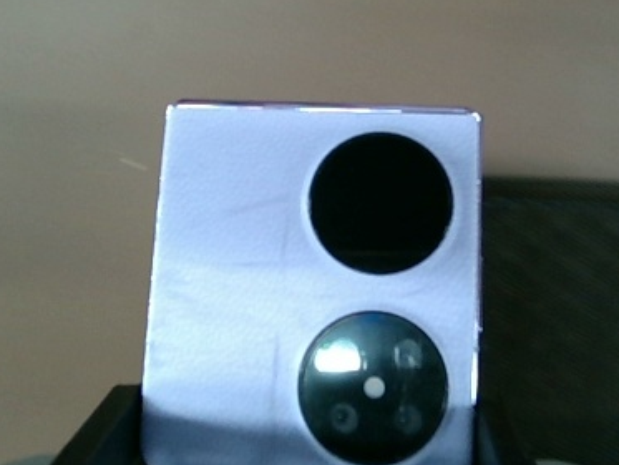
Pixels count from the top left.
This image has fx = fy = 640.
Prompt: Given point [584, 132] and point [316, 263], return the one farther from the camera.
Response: point [584, 132]

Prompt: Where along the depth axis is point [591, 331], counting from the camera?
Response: 394 mm

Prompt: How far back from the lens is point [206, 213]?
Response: 150 mm

